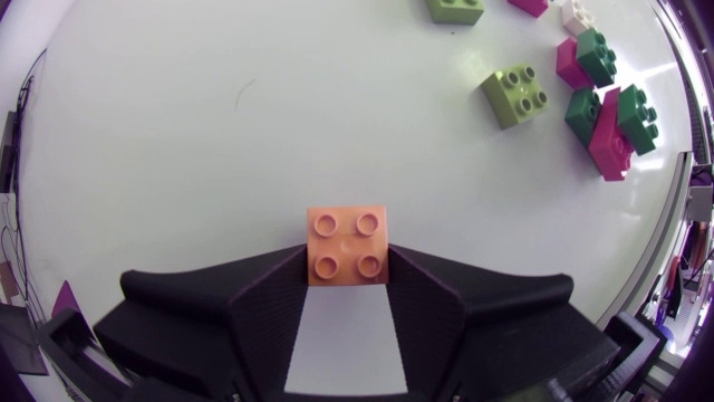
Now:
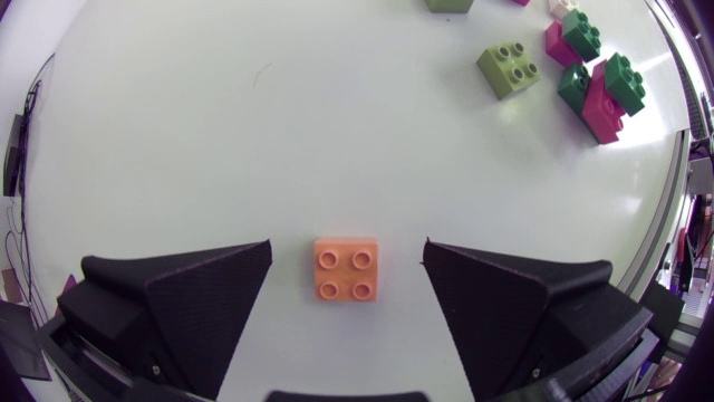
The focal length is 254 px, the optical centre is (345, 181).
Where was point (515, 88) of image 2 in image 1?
[522, 121]
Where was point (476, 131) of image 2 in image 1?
[475, 162]
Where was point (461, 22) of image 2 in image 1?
[466, 36]
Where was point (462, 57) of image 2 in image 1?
[466, 77]
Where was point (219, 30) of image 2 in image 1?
[203, 36]
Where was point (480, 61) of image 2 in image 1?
[485, 84]
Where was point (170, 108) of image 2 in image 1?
[152, 122]
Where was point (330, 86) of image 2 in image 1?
[319, 108]
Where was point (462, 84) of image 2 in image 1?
[464, 109]
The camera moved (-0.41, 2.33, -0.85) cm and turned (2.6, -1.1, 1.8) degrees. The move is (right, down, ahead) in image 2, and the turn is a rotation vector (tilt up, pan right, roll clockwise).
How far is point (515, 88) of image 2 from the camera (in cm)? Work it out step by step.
Same point in image 1: (522, 121)
Lens distortion: too large to triangulate
Estimated depth: about 11.8 cm
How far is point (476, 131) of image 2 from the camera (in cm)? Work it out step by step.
Same point in image 1: (475, 162)
Lens distortion: too large to triangulate
Estimated depth: about 13.7 cm
